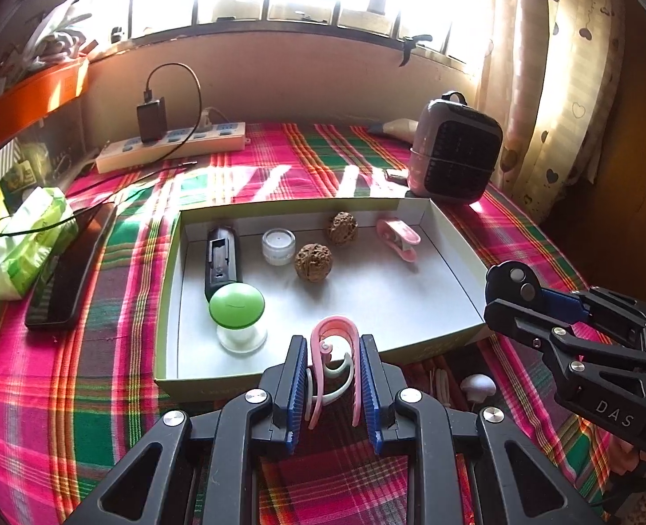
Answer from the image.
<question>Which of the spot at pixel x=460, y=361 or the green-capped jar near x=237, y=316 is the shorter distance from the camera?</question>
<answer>The nearer one is the green-capped jar near x=237, y=316.</answer>
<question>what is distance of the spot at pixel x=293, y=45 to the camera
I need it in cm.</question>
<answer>Around 40.6 cm.</answer>
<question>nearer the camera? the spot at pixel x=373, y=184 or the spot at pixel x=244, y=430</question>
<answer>I'd say the spot at pixel x=244, y=430.</answer>
